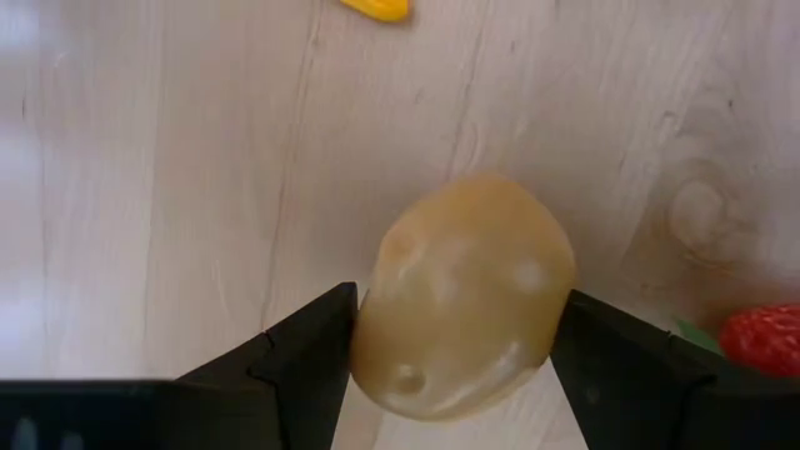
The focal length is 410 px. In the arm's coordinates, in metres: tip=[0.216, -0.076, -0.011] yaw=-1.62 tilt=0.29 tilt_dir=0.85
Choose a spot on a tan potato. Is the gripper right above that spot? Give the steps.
Tan potato: pixel (463, 298)
Going straight down, the gripper lands at: (441, 299)
Offset right in the picture ~ 0.008 m
Offset up in the picture ~ 0.011 m
Picture right, in the arm's axes = (cos(yaw), sin(yaw)) = (cos(-1.62), sin(-1.62)) = (-0.049, -0.999)
Picture up, in the arm's axes = (-sin(yaw), cos(yaw)) = (0.999, -0.049)
Move = offset right * picture right + offset up * picture up = 0.008 * (-0.049, -0.999) + 0.011 * (0.999, -0.049) = (0.011, -0.009) m
Target = tip + move = (0.216, -0.076) + (0.011, -0.009) = (0.227, -0.085) m
Length of the move = sqrt(0.011**2 + (-0.009)**2) = 0.014 m
Lined up (within 0.02 m)? 0.014 < 0.02, so yes
